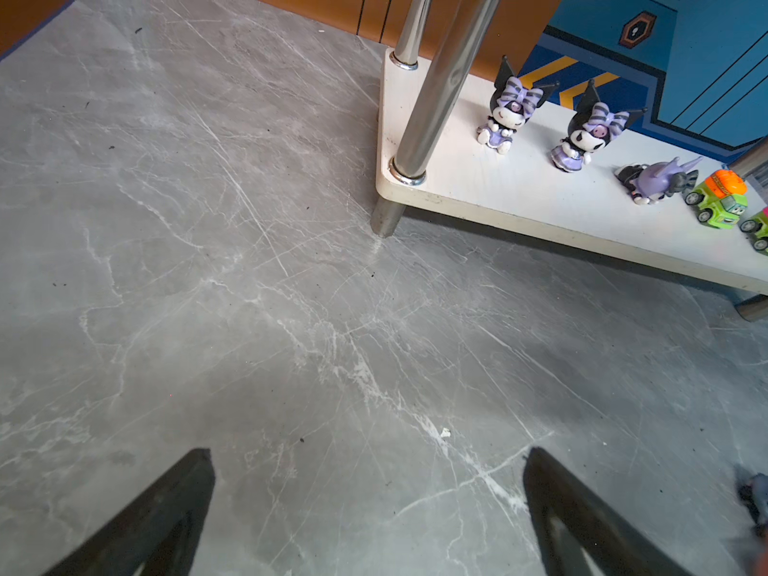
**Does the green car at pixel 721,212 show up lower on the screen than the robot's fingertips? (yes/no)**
No.

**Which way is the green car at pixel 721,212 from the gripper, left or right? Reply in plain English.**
The green car at pixel 721,212 lies to the gripper's right.

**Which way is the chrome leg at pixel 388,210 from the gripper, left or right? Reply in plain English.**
The chrome leg at pixel 388,210 lies to the gripper's right.

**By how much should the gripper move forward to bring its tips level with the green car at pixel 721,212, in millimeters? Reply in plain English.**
The fingertips would draw even with the green car at pixel 721,212 after a forward move of 250 millimeters.

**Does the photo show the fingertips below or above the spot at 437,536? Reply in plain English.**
In the photo, the fingertips are above the spot at 437,536.

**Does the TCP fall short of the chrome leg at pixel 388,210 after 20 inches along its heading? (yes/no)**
no

